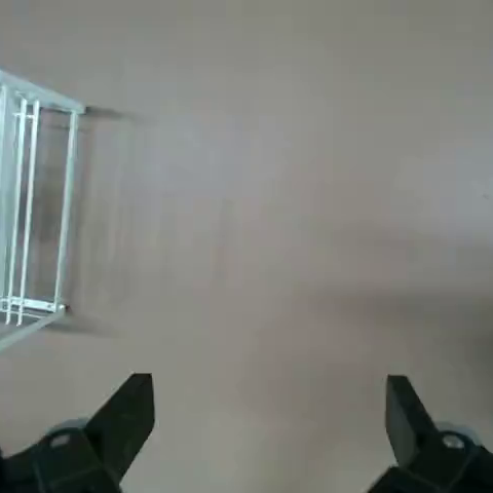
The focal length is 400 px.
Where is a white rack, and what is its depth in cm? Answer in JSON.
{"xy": [7, 133], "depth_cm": 42.4}
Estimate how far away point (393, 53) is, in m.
0.559
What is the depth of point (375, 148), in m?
0.576
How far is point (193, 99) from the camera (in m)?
0.567
